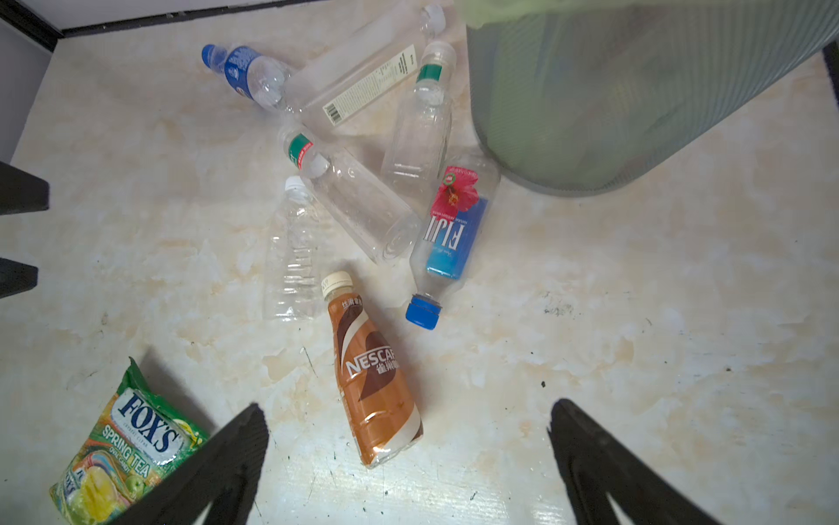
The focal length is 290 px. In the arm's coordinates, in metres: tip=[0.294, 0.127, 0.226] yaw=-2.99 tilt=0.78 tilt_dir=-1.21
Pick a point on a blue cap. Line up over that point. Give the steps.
Blue cap: at (424, 310)
Going straight down, the gripper lands at: (446, 368)
Error right in the image ~ -0.016 m
Error up in the image ~ 0.050 m
Image right, in the arm's axes = (cos(yaw), sin(yaw)) = (cos(-2.99), sin(-2.99)) = (-0.989, -0.151)
Image up, in the arm's axes = (-sin(yaw), cos(yaw)) = (0.151, -0.989)
Move = error right * image right + error up * image up = -0.016 * (-0.989, -0.151) + 0.050 * (0.151, -0.989) = (0.023, -0.047) m
Goal = tip + move = (0.294, 0.127) + (0.023, -0.047) = (0.317, 0.080) m
Distance to move = sqrt(0.023**2 + (-0.047)**2) = 0.052 m
Lined up already (within 0.02 m)? 0.052 >= 0.02, so no
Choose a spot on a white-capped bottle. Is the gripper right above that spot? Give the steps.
White-capped bottle: at (380, 221)
Going straight down, the gripper lands at: (446, 368)
Error right in the image ~ -0.050 m
Error up in the image ~ 0.124 m
Image right, in the arm's axes = (cos(yaw), sin(yaw)) = (cos(-2.99), sin(-2.99)) = (-0.989, -0.151)
Image up, in the arm's axes = (-sin(yaw), cos(yaw)) = (0.151, -0.989)
Move = error right * image right + error up * image up = -0.050 * (-0.989, -0.151) + 0.124 * (0.151, -0.989) = (0.068, -0.115) m
Goal = tip + move = (0.294, 0.127) + (0.068, -0.115) = (0.362, 0.012) m
Distance to move = sqrt(0.068**2 + (-0.115)**2) = 0.134 m
Lined up (within 0.02 m)? 0.134 >= 0.02, so no
